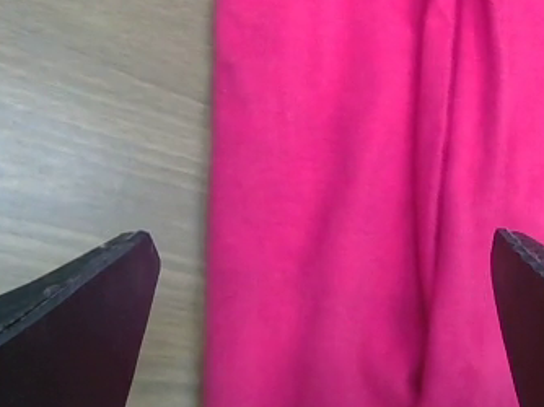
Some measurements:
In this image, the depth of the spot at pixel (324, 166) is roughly 23.8 cm.
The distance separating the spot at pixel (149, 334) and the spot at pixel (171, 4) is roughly 11.7 cm.
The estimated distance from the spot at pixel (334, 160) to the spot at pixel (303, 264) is 4.1 cm.
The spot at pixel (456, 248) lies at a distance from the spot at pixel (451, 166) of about 3.3 cm.
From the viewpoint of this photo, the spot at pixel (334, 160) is 23.9 cm away.
